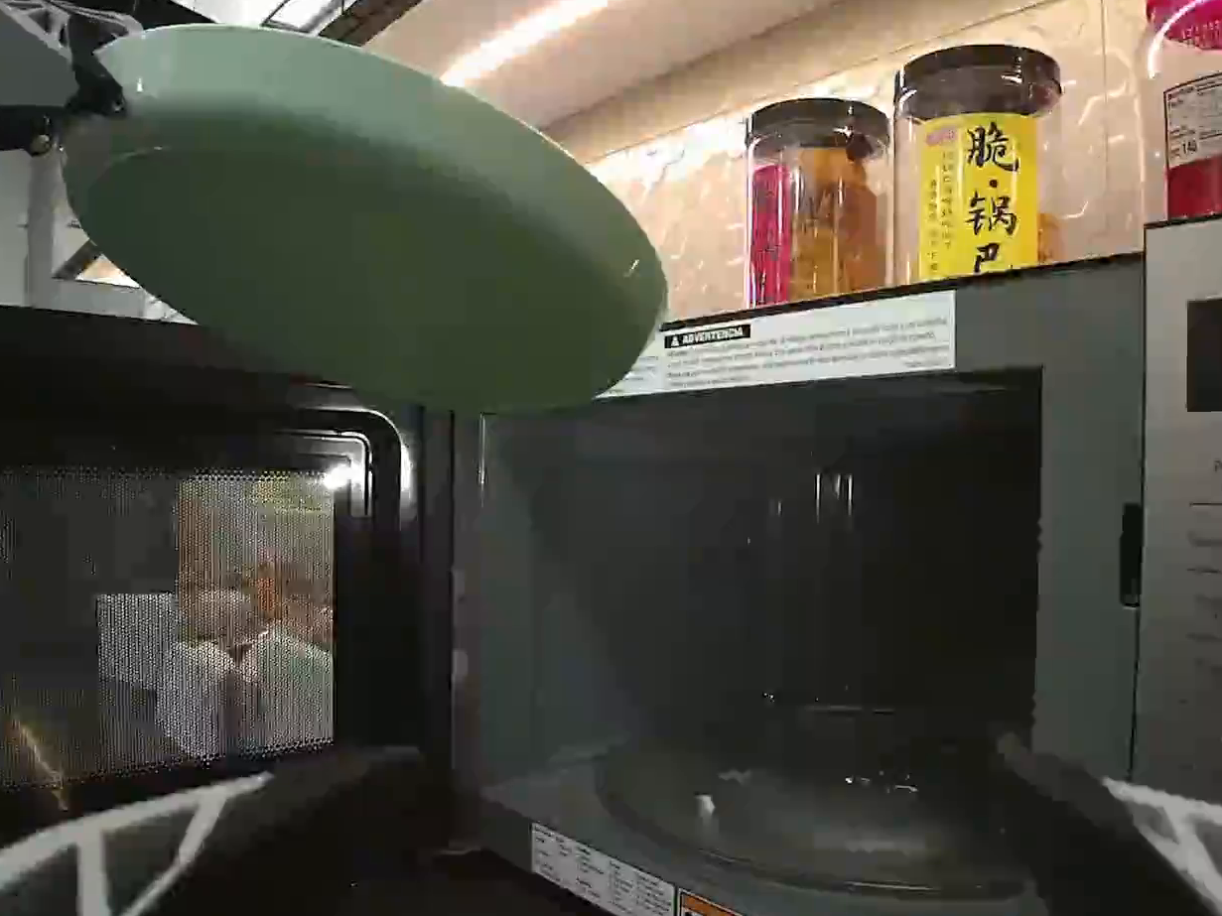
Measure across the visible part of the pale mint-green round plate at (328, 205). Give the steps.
Real size ≈ 14.9 cm
Edge pixels: (93, 118), (648, 336)
Apparent size = sqrt((648 - 93)^2 + (336 - 118)^2) = 596 px
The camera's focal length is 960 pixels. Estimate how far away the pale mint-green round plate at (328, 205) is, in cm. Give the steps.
Distance = focal length * real size / apparent size = 960 * 14.9 / 596 = 24.0 cm
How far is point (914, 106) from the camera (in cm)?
54.0
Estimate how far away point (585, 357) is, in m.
0.286
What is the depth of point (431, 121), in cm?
20.7
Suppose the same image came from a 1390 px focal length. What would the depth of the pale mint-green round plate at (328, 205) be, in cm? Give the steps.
Distance = focal length * real size / apparent size = 1390 * 14.9 / 596 = 34.8 cm
